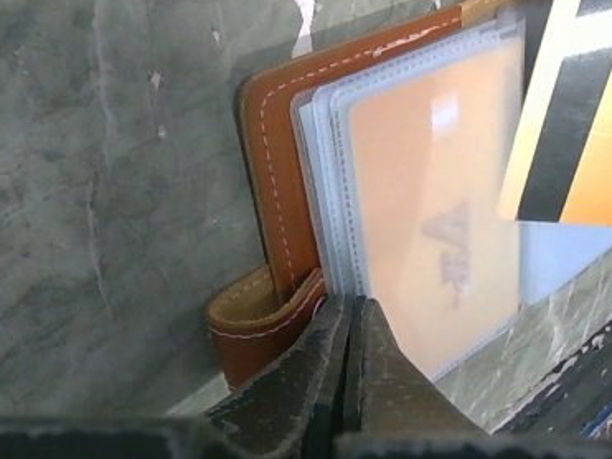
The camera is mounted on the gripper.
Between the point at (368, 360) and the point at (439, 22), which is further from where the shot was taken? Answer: The point at (439, 22) is the more distant one.
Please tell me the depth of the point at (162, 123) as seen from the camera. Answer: Somewhere near 0.116 metres.
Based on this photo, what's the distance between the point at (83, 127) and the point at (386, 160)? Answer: About 0.061 metres apart.
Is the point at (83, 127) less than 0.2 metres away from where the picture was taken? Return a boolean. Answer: True
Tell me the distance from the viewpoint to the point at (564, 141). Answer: Around 0.157 metres.
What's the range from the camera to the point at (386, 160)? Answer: I'd say 0.139 metres.
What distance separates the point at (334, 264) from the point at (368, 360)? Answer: About 0.043 metres.
